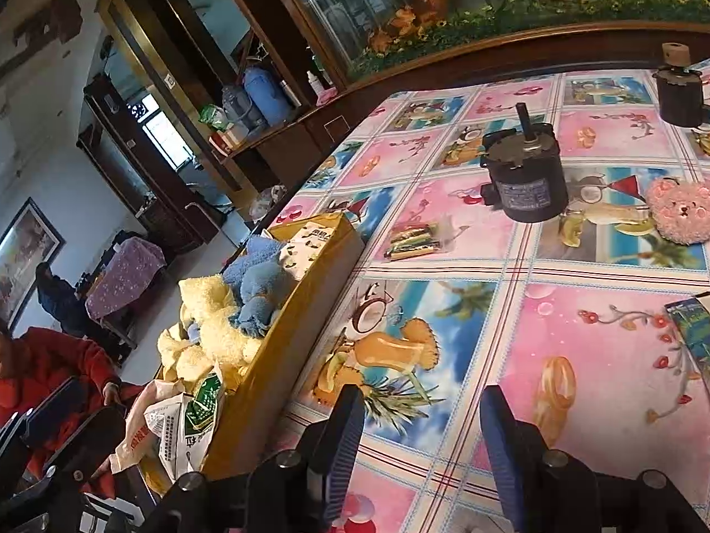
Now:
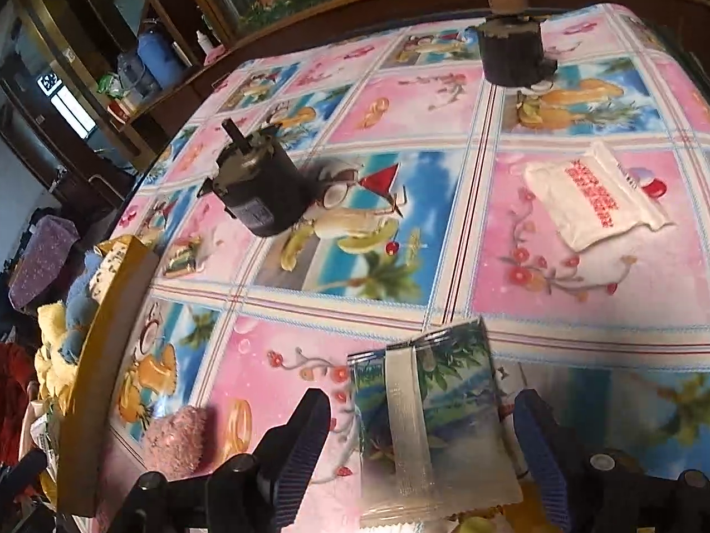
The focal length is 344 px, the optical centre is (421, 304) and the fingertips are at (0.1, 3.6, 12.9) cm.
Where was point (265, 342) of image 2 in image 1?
[571, 303]
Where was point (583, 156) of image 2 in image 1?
out of view
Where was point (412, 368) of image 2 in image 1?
out of view
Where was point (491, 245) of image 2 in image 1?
out of view
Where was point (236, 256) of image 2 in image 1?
[499, 237]
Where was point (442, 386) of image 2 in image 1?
out of view
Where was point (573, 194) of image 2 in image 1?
out of view
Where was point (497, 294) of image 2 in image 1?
out of view
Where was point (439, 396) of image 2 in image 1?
out of view
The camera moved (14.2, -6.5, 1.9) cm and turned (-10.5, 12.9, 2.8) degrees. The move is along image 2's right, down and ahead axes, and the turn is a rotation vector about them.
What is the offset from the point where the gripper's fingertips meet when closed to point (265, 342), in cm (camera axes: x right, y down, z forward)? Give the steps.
Match in image 1: (571, 303)
Lens distortion: too large to triangulate
Depth by eye ≈ 19.4 cm
Right of the camera ≈ -9.5 cm
Down from the camera ≈ 2.3 cm
From the fingertips = (right, down, depth) − fingertips = (-9.5, 2.3, 19.4) − (0.1, 3.6, 12.9) = (-9.6, -1.3, 6.5) cm
Is that point where the fingertips would close? no
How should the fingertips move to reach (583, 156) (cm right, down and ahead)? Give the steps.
Match in image 1: out of view, so can't triangulate
Depth by eye ≈ 18.7 cm
Right of the camera ≈ 10.4 cm
Down from the camera ≈ -9.5 cm
From the fingertips = (right, down, depth) − fingertips = (10.4, -9.5, 18.7) − (0.1, 3.6, 12.9) = (10.3, -13.1, 5.8) cm
Is that point where the fingertips would close? no
